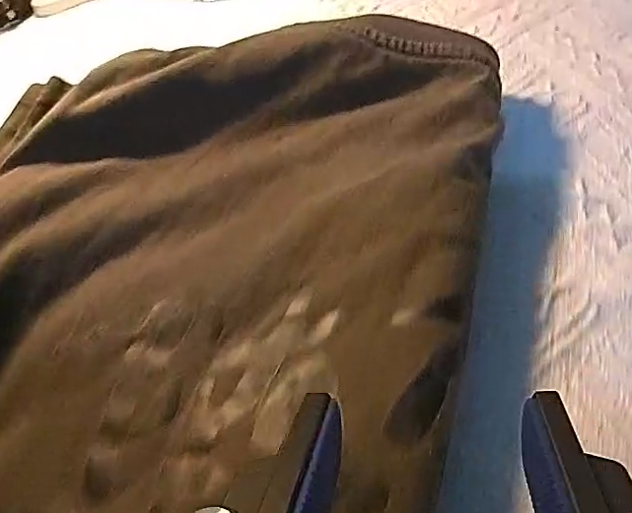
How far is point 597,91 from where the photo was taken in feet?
0.791

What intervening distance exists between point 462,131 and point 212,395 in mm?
124

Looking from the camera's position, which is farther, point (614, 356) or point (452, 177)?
point (452, 177)

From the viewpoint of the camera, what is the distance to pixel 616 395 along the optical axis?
0.153m

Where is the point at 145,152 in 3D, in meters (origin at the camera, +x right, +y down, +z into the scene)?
(-0.070, -0.041, 0.238)

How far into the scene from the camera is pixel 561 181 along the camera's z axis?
210 millimetres

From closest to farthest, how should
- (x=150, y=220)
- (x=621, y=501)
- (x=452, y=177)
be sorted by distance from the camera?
1. (x=621, y=501)
2. (x=452, y=177)
3. (x=150, y=220)

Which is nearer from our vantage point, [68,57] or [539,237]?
[539,237]

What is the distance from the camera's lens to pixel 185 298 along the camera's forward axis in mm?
195

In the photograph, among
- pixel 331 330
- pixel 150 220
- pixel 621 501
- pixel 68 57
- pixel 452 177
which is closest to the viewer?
pixel 621 501

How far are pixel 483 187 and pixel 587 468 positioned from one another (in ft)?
0.403

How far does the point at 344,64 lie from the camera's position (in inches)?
9.19

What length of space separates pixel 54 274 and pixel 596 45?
261 mm

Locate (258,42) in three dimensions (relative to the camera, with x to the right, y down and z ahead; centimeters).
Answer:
(-2.6, -8.7, 23.9)

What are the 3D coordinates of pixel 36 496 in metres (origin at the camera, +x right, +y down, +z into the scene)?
(-0.086, 0.070, 0.158)

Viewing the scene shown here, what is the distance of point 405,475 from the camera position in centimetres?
13.8

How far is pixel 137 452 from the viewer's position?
0.165 metres

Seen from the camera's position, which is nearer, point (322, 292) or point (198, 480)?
point (198, 480)

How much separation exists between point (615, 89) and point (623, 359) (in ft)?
0.459

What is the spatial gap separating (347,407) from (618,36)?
0.774 ft

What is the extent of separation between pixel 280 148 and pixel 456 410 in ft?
0.390

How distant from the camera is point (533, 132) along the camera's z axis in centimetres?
23.1

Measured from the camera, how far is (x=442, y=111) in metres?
0.216
